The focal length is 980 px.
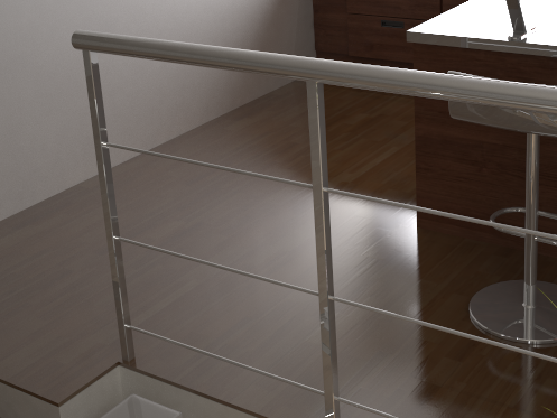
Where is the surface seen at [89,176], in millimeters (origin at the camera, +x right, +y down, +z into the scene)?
(-874, -154, 4547)

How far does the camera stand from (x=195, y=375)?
302 cm

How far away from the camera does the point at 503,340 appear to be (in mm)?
3083

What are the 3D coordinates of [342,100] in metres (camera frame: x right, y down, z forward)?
(0.35, -0.60, 5.38)

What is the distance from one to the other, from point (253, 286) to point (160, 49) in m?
1.21

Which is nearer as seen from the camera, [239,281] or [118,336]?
[118,336]

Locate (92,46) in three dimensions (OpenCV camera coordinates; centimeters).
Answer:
(-51, -45, 268)

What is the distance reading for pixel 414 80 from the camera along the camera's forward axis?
2.13 meters

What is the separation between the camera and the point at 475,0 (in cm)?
392

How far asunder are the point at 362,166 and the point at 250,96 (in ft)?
3.95

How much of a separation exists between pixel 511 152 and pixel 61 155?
201 cm

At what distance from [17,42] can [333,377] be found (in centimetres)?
219

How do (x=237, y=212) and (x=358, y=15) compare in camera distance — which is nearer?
(x=237, y=212)

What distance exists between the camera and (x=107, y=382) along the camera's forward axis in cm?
310

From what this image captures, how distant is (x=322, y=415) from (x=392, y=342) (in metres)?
0.42

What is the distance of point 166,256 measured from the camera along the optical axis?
12.4 feet

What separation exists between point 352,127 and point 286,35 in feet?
3.12

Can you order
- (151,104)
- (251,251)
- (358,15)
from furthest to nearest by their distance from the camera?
(358,15) > (151,104) > (251,251)

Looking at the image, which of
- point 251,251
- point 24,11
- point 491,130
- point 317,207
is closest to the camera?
point 317,207

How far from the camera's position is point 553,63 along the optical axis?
3270 mm

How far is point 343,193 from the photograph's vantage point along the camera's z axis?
2389 millimetres

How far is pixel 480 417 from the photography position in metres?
2.74

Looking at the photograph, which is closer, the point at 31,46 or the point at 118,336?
the point at 118,336
